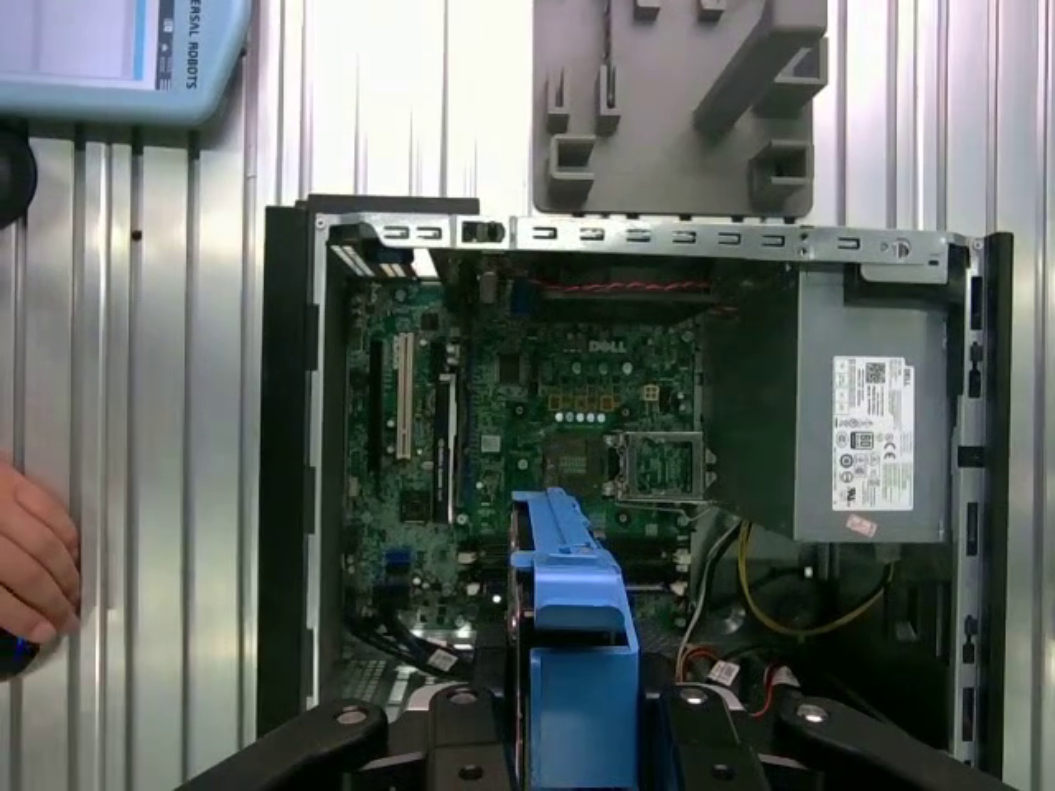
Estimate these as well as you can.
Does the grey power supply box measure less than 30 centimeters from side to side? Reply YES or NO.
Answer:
YES
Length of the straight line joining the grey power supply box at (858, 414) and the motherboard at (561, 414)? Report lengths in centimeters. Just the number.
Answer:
19.1
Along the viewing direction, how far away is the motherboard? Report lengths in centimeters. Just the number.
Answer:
45.5
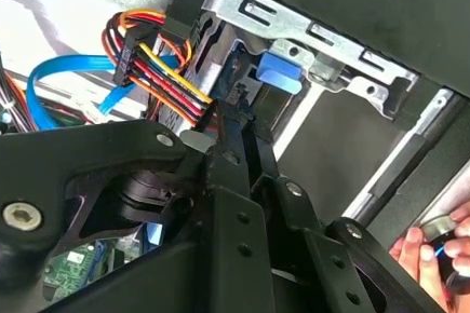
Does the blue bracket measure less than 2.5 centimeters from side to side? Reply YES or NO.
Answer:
YES
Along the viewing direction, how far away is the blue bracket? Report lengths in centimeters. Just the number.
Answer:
15.5
